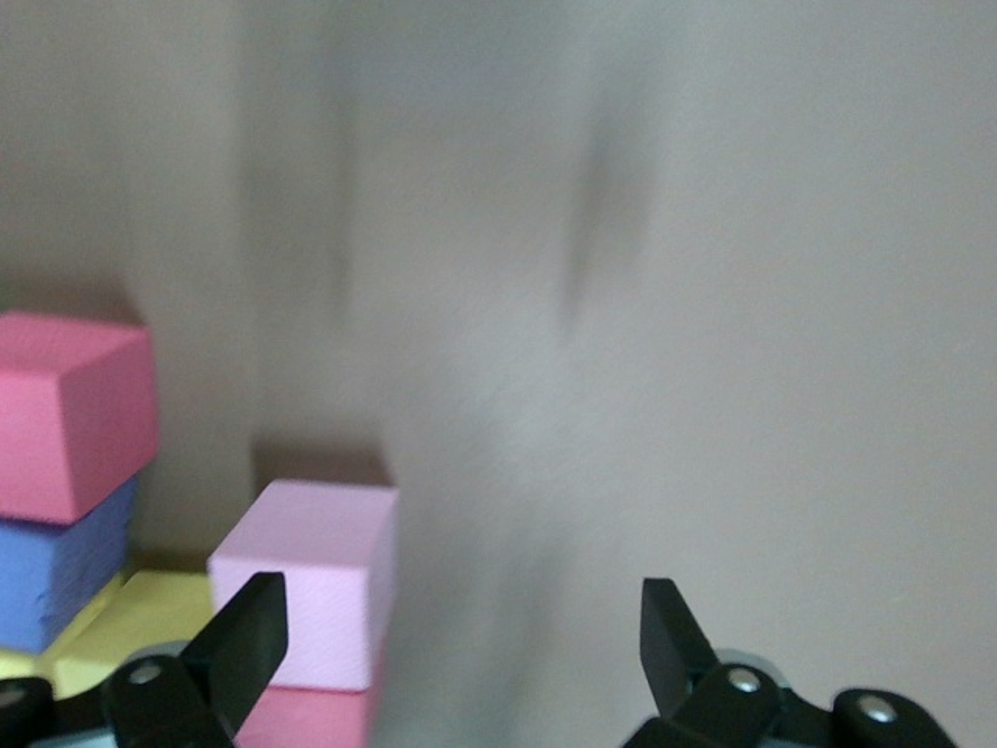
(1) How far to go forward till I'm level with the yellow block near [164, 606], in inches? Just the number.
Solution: 4.3
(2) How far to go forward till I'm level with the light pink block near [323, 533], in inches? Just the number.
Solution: 2.9
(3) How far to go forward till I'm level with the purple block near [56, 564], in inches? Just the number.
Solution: 2.5
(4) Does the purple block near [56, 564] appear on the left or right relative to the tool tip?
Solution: left
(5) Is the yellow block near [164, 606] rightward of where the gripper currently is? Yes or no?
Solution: No
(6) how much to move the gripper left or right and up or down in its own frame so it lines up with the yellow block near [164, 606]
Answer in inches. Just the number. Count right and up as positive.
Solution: -5.8, -2.1
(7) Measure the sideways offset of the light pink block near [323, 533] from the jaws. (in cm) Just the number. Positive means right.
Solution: -6.1
